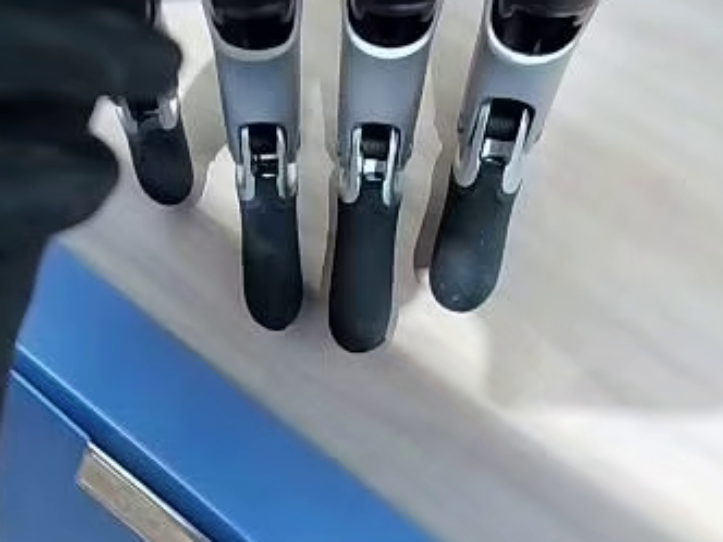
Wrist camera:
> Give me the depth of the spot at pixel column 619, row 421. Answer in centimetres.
about 17 centimetres
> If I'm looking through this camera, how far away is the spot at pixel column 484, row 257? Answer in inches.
about 6 inches
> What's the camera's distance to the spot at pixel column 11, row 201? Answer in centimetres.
about 5 centimetres
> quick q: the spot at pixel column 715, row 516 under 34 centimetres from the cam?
yes
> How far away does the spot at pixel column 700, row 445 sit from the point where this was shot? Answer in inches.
about 7 inches
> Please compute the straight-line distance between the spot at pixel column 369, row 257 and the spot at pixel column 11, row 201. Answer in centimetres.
about 10 centimetres
